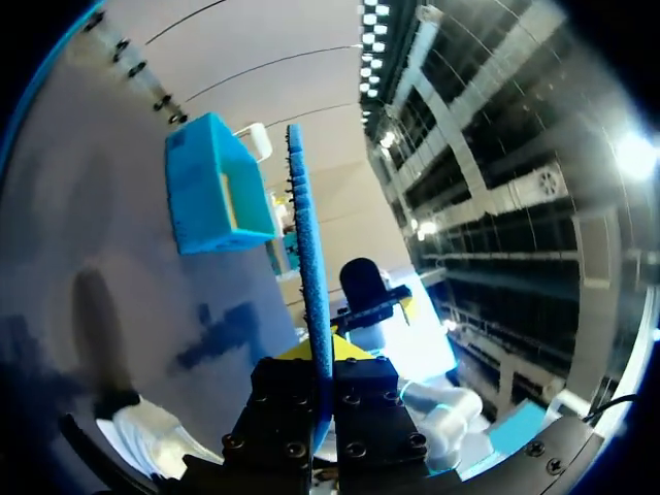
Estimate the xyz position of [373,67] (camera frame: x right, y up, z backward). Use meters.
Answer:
(1.186, 4.804, -4.045)

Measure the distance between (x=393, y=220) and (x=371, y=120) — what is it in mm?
5036

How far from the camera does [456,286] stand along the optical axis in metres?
5.243

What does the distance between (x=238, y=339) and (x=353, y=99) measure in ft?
8.234

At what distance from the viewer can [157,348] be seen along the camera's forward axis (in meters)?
0.239

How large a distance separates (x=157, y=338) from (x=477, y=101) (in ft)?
15.994

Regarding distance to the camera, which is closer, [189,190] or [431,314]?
[189,190]

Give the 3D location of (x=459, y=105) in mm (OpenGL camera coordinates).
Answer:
(2674, 2995, -3082)

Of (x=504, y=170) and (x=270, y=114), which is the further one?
(x=504, y=170)

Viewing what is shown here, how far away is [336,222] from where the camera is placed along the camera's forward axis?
2547mm

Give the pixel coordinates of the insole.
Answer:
(308, 237)

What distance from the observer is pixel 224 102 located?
1.577 metres

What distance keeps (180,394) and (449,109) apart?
17.641 ft

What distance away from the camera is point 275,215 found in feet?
5.965

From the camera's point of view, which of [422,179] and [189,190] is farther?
[422,179]

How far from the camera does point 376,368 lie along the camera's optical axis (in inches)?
2.61

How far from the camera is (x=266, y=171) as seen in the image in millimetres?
2558

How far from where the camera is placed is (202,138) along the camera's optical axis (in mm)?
368
